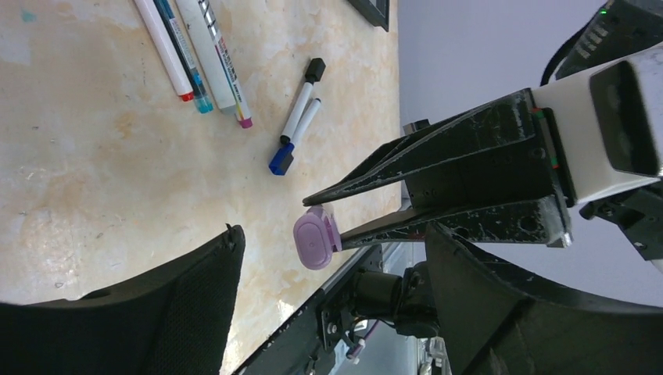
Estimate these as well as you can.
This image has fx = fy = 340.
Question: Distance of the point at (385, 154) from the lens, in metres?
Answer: 0.226 metres

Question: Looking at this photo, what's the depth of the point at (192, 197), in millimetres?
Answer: 234 millimetres

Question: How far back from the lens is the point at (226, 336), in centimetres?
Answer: 12.3 centimetres

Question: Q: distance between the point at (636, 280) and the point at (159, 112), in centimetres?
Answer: 72.3 centimetres

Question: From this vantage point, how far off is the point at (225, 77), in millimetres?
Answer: 238 millimetres

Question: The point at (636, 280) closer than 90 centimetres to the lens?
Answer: yes

